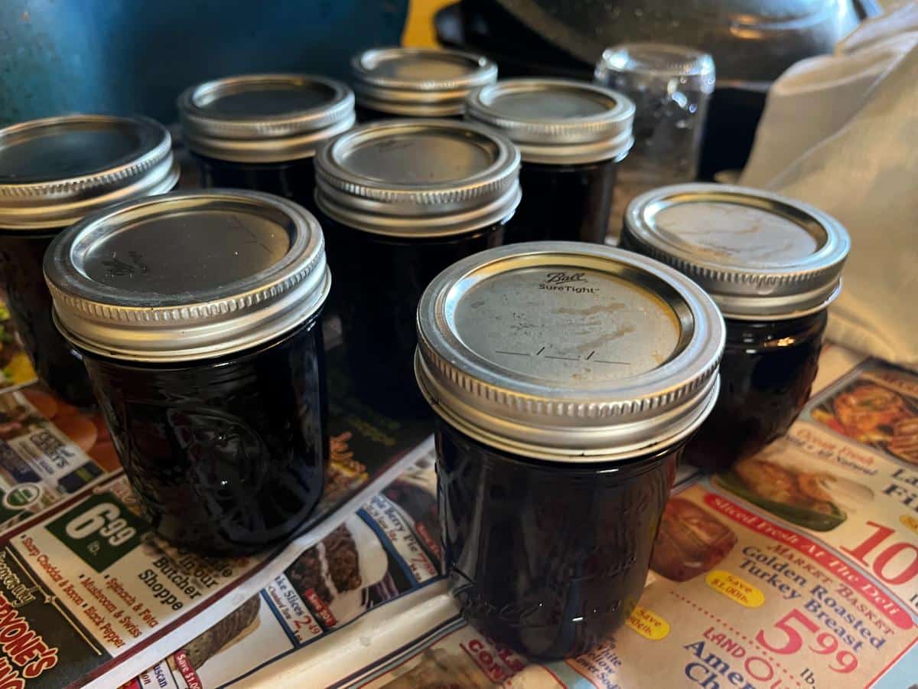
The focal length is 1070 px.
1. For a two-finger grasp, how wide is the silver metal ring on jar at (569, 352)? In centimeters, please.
7.3
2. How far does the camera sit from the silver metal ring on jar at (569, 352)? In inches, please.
10.3
